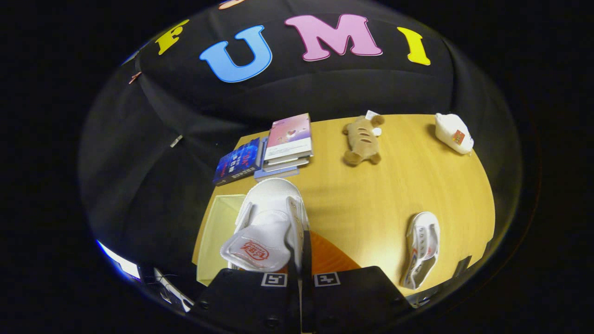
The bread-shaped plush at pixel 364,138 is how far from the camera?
43.6 centimetres
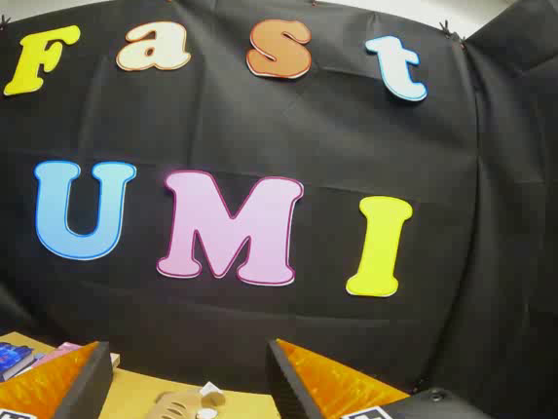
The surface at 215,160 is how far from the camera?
78.3 centimetres
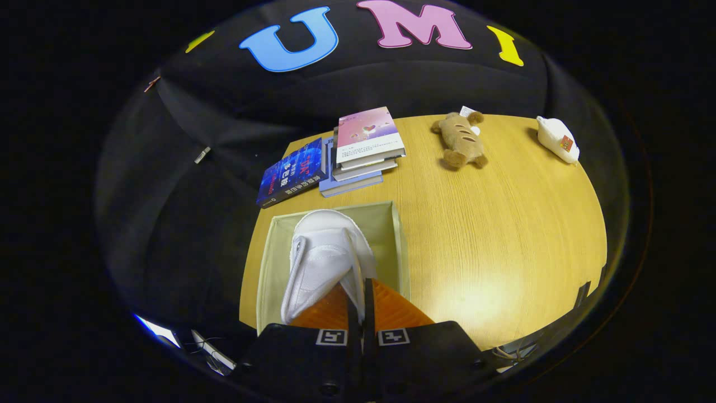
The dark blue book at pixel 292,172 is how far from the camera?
48.0 centimetres
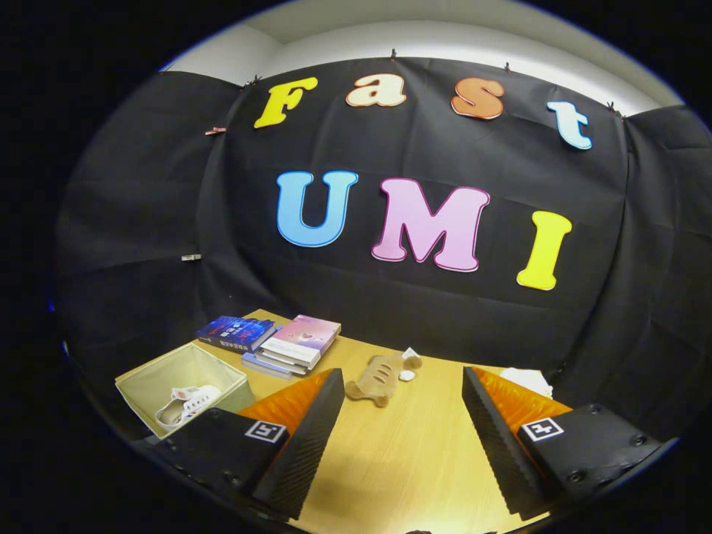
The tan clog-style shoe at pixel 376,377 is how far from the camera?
52.3 centimetres
